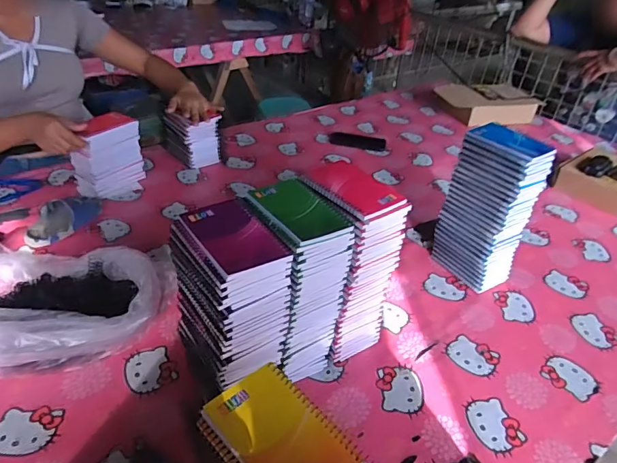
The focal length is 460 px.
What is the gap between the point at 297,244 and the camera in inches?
20.75

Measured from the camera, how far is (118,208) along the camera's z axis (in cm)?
108.5

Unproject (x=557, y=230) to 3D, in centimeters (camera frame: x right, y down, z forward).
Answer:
(61.4, -0.3, 113.5)

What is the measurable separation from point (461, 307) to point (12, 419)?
757 millimetres

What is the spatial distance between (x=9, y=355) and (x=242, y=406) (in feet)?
1.354

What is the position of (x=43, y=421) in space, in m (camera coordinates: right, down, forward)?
(-0.365, 0.261, 0.632)

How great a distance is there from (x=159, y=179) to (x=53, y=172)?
26.5cm

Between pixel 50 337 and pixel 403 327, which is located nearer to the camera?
pixel 50 337

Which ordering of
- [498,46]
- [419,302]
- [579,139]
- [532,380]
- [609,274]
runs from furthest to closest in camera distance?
[498,46] → [579,139] → [609,274] → [419,302] → [532,380]

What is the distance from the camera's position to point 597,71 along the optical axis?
1.640 meters

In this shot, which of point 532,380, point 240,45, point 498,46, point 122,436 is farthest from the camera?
point 240,45

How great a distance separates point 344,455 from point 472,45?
79.38 inches

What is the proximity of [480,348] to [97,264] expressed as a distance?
0.694m

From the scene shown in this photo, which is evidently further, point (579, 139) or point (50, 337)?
point (579, 139)

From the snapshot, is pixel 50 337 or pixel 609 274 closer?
pixel 50 337

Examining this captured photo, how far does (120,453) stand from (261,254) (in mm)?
340

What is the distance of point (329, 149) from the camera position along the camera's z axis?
1.425 meters

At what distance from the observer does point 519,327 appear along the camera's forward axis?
0.855 metres

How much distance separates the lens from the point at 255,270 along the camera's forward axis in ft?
1.620

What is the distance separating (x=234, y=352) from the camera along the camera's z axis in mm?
541

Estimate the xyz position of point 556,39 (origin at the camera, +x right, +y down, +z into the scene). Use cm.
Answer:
(101.3, -78.4, 188.2)

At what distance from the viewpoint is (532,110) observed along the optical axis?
5.758ft

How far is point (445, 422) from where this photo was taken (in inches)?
26.54
